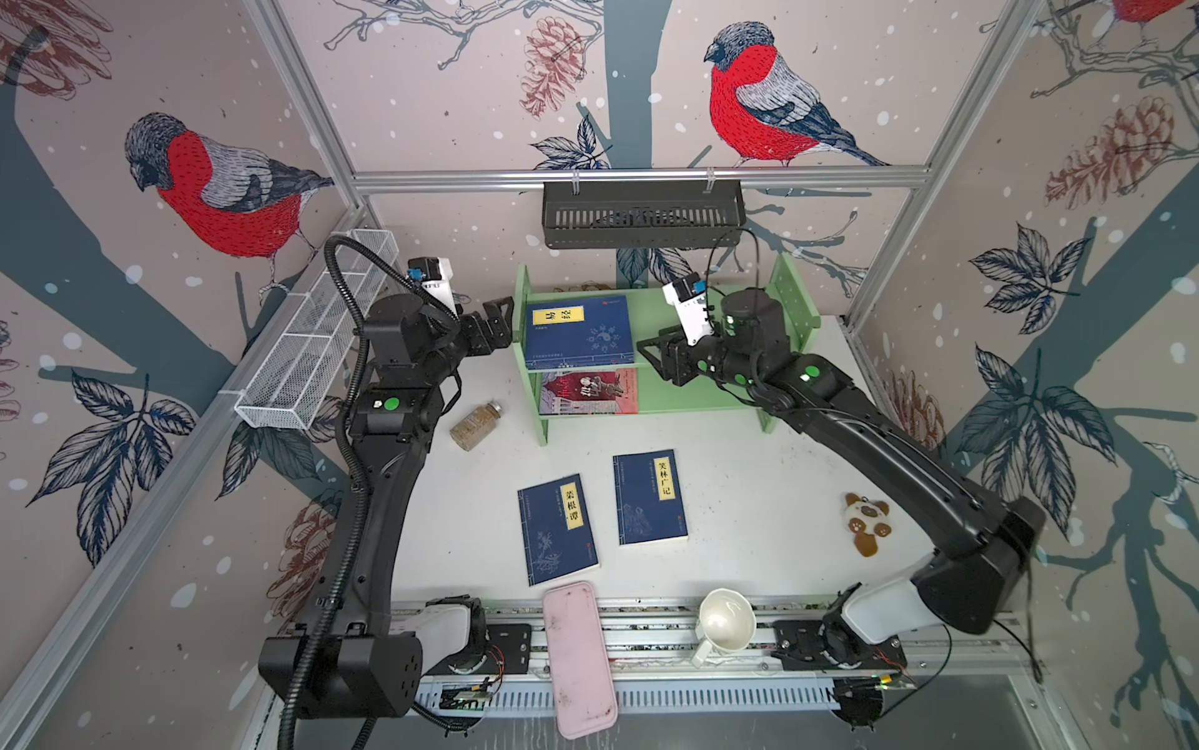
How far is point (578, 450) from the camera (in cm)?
97.9
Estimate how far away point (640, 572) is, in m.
0.83
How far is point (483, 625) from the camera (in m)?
0.69
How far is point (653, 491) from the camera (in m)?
0.91
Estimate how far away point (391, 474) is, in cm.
45.4
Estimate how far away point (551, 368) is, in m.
0.78
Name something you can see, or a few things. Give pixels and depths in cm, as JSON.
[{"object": "red pink Hamlet book", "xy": [574, 392], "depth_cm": 92.5}, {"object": "pink pencil case", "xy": [577, 640], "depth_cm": 73.1}, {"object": "glass spice jar", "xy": [467, 432], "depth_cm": 95.9}, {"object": "white ceramic mug", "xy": [727, 620], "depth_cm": 75.8}]
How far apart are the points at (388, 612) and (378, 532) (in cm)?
7.2
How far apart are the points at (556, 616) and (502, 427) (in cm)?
41.6
